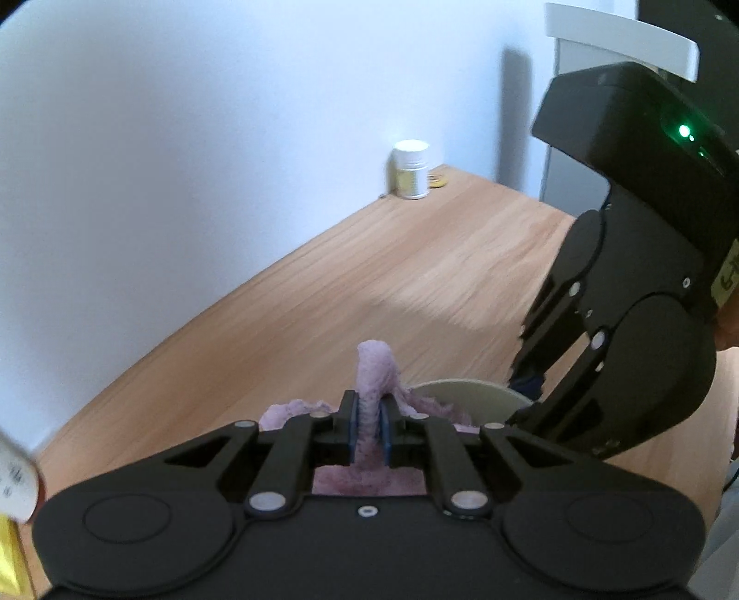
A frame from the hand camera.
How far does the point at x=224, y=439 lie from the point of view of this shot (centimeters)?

8.1 cm.

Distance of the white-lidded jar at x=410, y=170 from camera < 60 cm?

Yes

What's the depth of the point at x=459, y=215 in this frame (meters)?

0.398 m, roughly.

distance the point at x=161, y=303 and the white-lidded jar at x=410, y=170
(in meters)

approx 0.316 m

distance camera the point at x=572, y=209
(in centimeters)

Close to 49.1 cm.

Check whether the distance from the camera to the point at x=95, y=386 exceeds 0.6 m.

No

